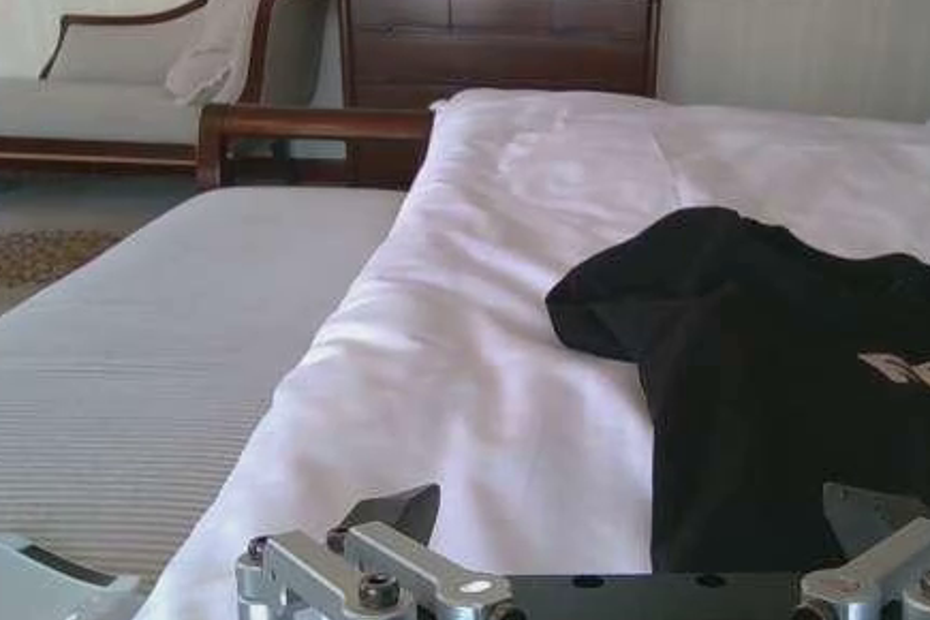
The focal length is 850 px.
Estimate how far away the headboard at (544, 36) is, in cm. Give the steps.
Actual size ≈ 113.5 cm
Edges: (341, 36), (657, 36)
Apparent size = 657 - 341 = 316 px
Distance from the camera = focal length * actual size / apparent size = 850 * 113.5 / 316 = 305.3 cm
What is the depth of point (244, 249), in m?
1.251
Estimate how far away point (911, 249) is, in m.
0.784
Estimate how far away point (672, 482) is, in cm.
36.9
